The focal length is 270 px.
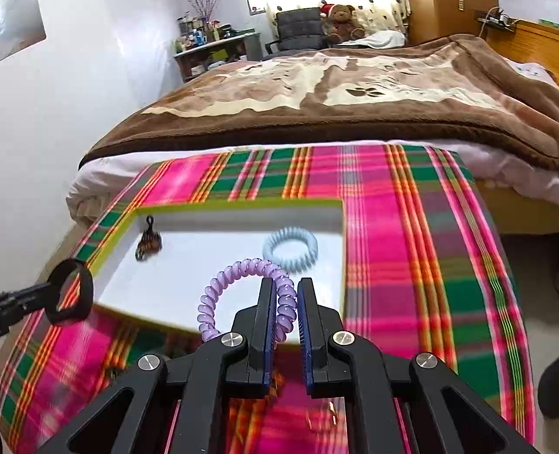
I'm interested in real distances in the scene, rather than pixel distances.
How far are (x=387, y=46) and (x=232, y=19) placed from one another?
1.525m

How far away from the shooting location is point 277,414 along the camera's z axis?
16.0 cm

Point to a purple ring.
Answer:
(242, 288)

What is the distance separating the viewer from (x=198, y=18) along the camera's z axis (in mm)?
2028

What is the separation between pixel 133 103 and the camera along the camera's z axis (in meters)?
1.653

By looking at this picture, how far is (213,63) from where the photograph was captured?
2181mm

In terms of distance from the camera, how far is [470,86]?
30.56 inches

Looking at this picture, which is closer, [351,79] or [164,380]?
[164,380]

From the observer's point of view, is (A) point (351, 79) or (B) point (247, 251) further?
(A) point (351, 79)

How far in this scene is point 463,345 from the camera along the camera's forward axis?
6.32 inches

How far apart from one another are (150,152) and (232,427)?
2.233ft

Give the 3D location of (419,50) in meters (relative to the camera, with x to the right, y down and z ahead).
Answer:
(0.881, -1.107, 1.260)

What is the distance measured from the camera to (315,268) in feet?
0.817

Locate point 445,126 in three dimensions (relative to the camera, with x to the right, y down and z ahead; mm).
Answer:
(331, -199, 435)

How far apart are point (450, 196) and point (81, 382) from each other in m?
0.465

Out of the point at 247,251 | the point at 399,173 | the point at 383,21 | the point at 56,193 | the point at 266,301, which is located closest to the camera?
the point at 266,301

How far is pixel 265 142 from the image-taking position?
56.0cm

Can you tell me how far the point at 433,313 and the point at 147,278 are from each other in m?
0.291
